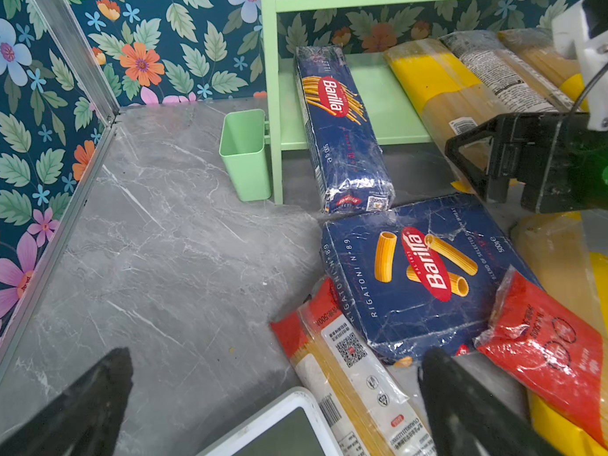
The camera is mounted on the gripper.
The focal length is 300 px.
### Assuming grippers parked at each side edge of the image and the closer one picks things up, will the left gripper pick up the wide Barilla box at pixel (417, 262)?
No

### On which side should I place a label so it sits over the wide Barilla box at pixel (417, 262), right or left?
Right

